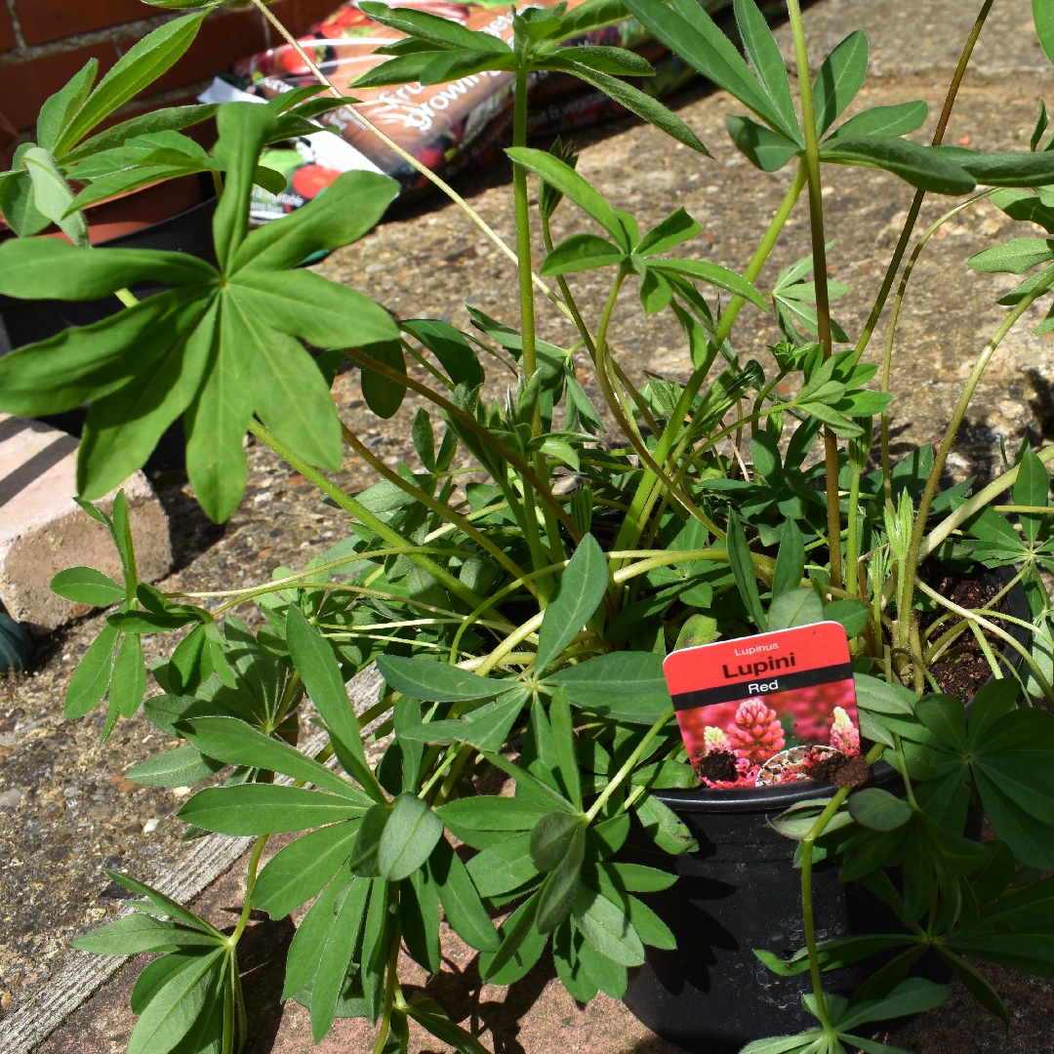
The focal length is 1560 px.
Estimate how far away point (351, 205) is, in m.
0.451
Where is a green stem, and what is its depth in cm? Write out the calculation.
Position in the image: (700, 376)
Endpoints: (621, 546), (801, 163)
Span in pixels = sqrt((801 - 621)^2 + (546 - 163)^2) = 423 px
True span ≈ 15.2 cm
Distance from the camera = focal length * true span / span in pixels = 1560 * 15.2 / 423 = 56.1 cm
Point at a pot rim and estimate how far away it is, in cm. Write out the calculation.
Position in the image: (826, 789)
Endpoints: (676, 811), (1028, 615)
Span in pixels = sqrt((1028 - 676)^2 + (811 - 615)^2) = 403 px
True span ≈ 13.7 cm
Distance from the camera = focal length * true span / span in pixels = 1560 * 13.7 / 403 = 53.0 cm
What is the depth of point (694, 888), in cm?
57.6
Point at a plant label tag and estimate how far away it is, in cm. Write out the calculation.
Position in the image: (766, 707)
Endpoints: (677, 716), (855, 696)
Span in pixels = sqrt((855 - 677)^2 + (716 - 696)^2) = 179 px
True span ≈ 6.0 cm
Distance from the camera = focal length * true span / span in pixels = 1560 * 6.0 / 179 = 52.3 cm
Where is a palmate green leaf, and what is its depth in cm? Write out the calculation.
Position in the image: (142, 408)
Endpoints: (81, 492), (216, 304)
Span in pixels = sqrt((216 - 81)^2 + (492 - 304)^2) = 231 px
True span ≈ 6.6 cm
Distance from the camera = focal length * true span / span in pixels = 1560 * 6.6 / 231 = 44.6 cm
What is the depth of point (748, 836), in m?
0.550
